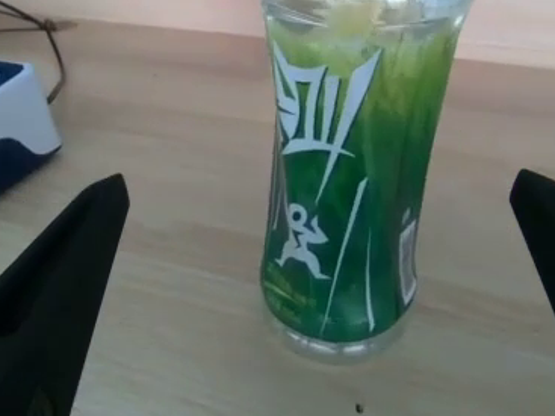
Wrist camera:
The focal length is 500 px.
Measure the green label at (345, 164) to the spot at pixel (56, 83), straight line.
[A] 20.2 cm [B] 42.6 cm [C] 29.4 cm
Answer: B
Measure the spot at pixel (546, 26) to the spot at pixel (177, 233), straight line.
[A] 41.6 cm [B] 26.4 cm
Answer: A
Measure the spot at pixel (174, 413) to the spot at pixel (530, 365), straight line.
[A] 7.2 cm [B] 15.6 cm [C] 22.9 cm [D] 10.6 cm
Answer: B
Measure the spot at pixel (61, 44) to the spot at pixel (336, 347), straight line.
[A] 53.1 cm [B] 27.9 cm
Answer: A
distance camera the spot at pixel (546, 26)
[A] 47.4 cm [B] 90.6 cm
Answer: A
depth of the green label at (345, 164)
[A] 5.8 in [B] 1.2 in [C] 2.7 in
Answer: A
